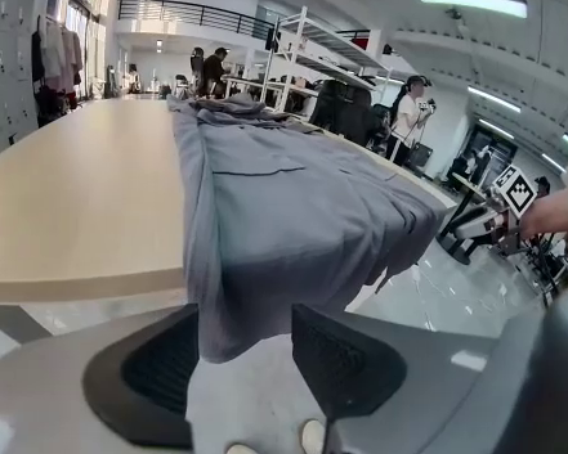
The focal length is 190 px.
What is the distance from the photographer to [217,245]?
11.7 centimetres

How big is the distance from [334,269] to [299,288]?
39 mm

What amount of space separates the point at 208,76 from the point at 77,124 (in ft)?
11.653

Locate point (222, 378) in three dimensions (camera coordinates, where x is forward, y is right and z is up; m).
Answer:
(0.618, -0.207, -0.588)

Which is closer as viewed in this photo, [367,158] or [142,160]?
[142,160]

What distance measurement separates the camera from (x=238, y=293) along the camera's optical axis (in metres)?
0.135

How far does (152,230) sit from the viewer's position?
0.370 feet

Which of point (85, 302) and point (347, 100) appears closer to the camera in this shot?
point (85, 302)

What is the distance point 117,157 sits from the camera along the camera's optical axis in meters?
0.174

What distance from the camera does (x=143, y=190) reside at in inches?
5.57

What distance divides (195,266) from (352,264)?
0.506 feet

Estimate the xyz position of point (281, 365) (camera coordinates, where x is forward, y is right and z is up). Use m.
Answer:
(0.738, 0.011, -0.584)

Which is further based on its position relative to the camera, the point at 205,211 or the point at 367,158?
the point at 367,158

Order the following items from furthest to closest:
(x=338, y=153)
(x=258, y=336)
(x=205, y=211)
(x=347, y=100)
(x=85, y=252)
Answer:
(x=347, y=100) → (x=338, y=153) → (x=258, y=336) → (x=205, y=211) → (x=85, y=252)

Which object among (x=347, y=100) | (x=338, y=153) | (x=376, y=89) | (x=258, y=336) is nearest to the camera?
(x=258, y=336)

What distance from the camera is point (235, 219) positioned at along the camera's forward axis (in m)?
0.145

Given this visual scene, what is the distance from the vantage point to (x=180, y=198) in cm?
14.8

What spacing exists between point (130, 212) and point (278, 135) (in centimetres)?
36.2

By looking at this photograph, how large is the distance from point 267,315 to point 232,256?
78mm

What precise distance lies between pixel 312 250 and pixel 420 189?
0.405m

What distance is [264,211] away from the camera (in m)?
0.166

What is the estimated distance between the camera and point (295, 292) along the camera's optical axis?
0.171 m

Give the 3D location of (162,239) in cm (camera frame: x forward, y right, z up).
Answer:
(11.1, -7.8, -0.9)
